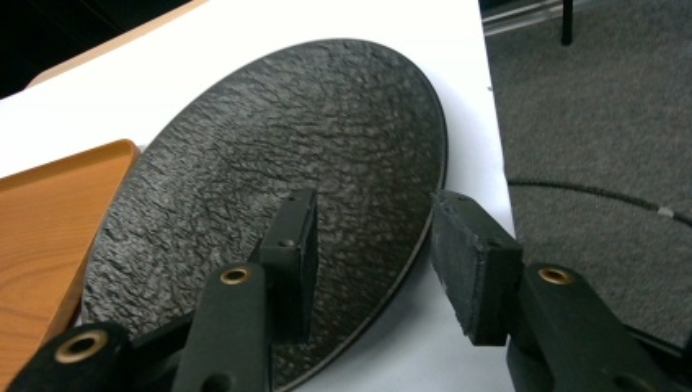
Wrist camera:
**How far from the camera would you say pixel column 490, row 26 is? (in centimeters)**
About 115.4 cm

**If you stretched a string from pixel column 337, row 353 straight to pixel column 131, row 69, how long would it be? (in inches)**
About 17.2 in

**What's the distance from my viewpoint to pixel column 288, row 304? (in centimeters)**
About 7.4 cm

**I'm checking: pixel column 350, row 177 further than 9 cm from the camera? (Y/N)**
Y

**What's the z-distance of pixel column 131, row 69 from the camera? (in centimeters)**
About 41.5 cm

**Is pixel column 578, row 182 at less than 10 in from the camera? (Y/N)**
N

